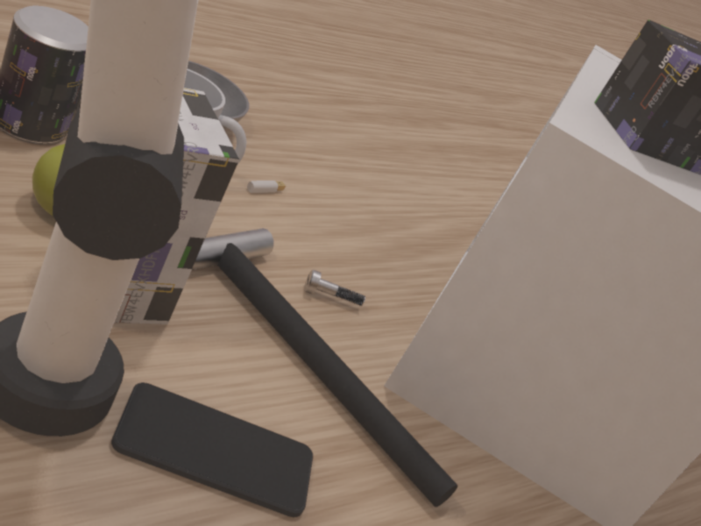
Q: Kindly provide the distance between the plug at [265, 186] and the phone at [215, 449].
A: around 0.386 m
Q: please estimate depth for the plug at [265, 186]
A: around 0.988 m
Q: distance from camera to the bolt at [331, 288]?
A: around 0.882 m
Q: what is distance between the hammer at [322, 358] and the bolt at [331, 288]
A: around 0.116 m
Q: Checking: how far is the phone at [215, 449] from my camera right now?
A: around 0.668 m
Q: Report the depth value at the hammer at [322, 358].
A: around 0.781 m
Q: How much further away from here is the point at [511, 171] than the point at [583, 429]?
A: around 0.577 m
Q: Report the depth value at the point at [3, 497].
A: around 0.573 m
